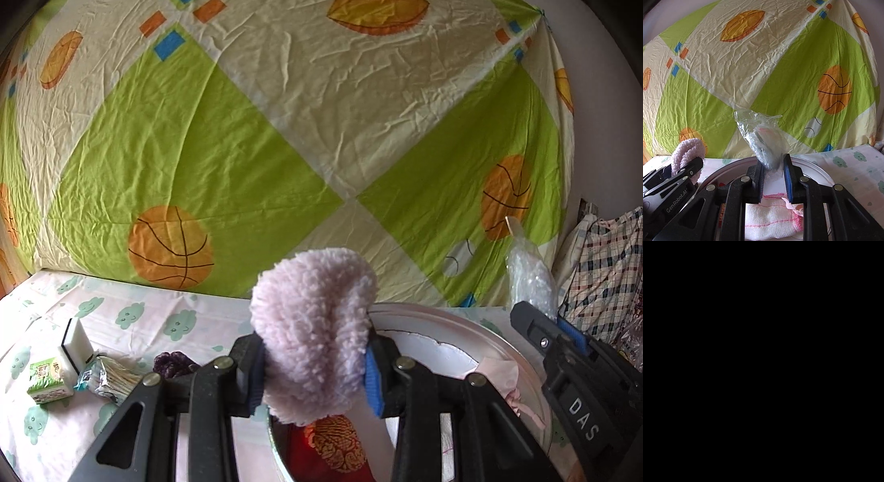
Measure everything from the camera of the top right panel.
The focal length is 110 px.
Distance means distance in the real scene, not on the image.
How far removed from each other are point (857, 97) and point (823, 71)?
15.6cm

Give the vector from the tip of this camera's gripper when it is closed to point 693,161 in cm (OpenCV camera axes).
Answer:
(-11.5, 1.2, 0.7)

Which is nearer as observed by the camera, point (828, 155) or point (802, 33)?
point (802, 33)

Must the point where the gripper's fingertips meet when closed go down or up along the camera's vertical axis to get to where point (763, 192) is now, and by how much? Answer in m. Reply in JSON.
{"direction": "down", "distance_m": 0.125}

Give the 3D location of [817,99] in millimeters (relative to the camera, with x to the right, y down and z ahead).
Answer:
(167, -69, 324)

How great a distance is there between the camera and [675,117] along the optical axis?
35.3 cm

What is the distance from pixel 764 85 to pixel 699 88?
0.214 metres

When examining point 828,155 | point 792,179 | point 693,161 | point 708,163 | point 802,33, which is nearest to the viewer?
point 792,179

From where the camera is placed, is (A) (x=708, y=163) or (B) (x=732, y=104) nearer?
(B) (x=732, y=104)

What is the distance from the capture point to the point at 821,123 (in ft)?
1.112

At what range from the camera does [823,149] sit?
0.367 m

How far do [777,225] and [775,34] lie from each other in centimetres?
43.8

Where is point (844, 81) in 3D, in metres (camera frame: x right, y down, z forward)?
(0.261, -0.136, 0.289)

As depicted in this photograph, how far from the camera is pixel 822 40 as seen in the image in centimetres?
26.6

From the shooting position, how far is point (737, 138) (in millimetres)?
385

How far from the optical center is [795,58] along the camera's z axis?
28.8cm

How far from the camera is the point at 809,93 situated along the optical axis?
1.070ft

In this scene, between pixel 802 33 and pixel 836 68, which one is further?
pixel 836 68

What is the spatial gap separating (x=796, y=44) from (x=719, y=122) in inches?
13.29

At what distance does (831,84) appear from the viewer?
299 mm

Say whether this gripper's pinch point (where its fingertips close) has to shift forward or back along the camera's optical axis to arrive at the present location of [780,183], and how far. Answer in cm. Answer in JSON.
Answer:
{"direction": "forward", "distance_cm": 12.5}

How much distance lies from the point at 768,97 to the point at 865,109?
0.347 metres

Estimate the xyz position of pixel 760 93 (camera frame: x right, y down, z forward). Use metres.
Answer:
(-0.009, -0.077, 0.322)

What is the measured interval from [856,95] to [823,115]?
0.156 m

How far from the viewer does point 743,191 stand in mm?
65

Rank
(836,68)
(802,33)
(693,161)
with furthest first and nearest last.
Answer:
1. (836,68)
2. (802,33)
3. (693,161)

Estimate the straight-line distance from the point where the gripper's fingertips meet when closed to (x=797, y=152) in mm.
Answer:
284
